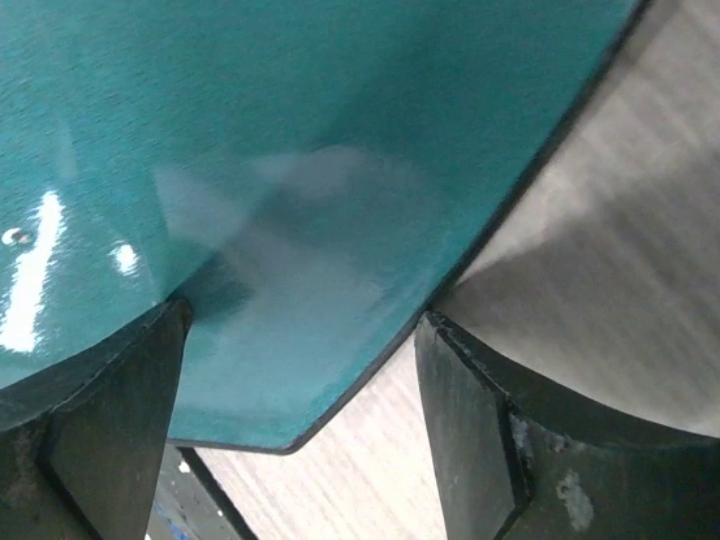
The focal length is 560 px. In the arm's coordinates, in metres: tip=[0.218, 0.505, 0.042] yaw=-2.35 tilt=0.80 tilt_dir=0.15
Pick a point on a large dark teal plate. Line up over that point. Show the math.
Large dark teal plate: at (115, 121)
Spot straight below the gripper: (296, 314)
Error right in the picture ≈ -0.017 m
Error up in the picture ≈ 0.055 m
Picture right, in the arm's axes = (cos(yaw), sin(yaw)) = (cos(-2.35), sin(-2.35)) = (-0.703, -0.711)
Picture up, in the arm's axes = (-sin(yaw), cos(yaw)) = (0.711, -0.703)
Move = error right × picture right + error up × picture up = -0.017 × (-0.703, -0.711) + 0.055 × (0.711, -0.703) = (0.051, -0.027) m
New position = tip + move = (0.218, 0.505) + (0.051, -0.027) = (0.269, 0.478) m
Distance to move = √(0.051² + (-0.027)²) = 0.058 m
Lined up before the move (within 0.02 m)? 0.058 ≥ 0.02, so no
